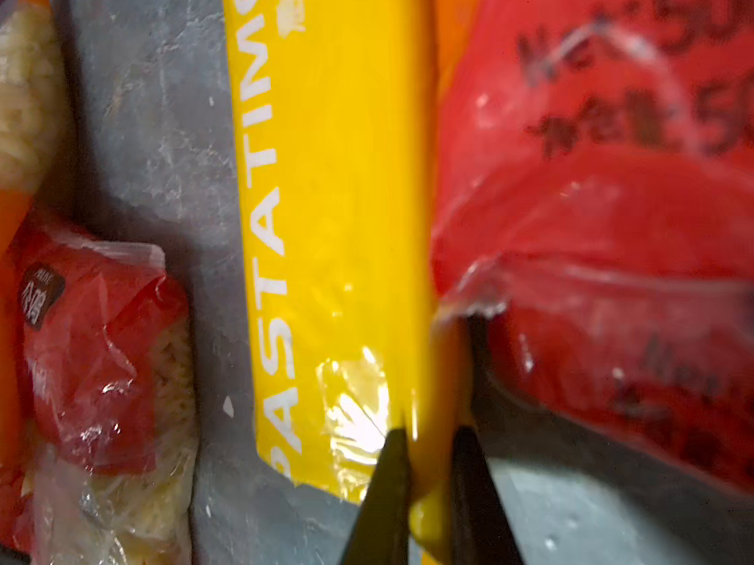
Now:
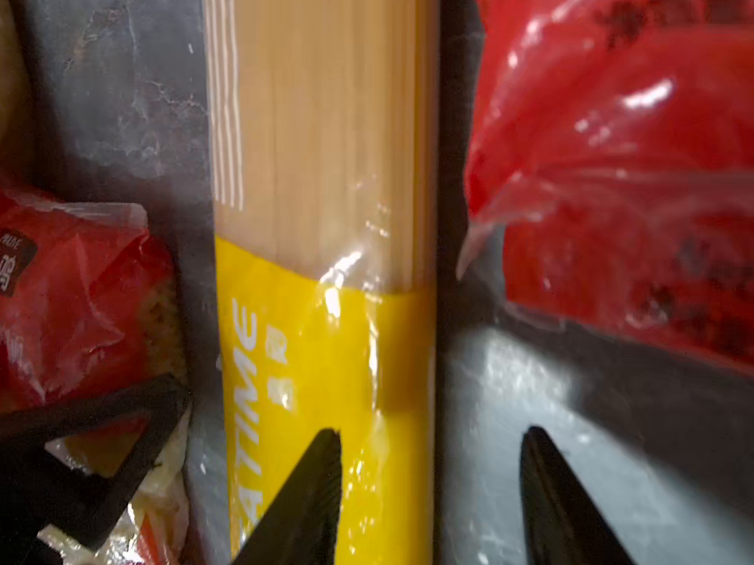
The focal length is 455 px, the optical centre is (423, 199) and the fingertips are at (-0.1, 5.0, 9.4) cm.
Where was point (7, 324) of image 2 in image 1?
[34, 357]
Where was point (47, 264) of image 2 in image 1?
[73, 300]
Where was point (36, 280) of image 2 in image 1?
[62, 315]
